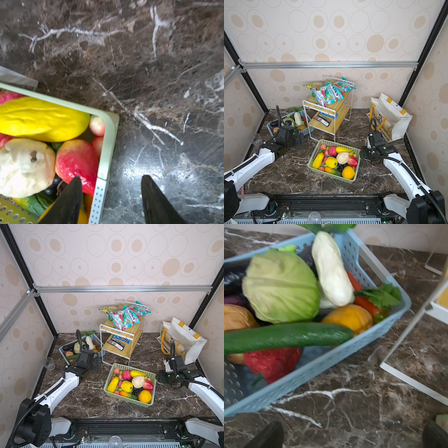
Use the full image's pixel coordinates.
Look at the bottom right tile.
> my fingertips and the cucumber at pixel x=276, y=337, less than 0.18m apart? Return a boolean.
True
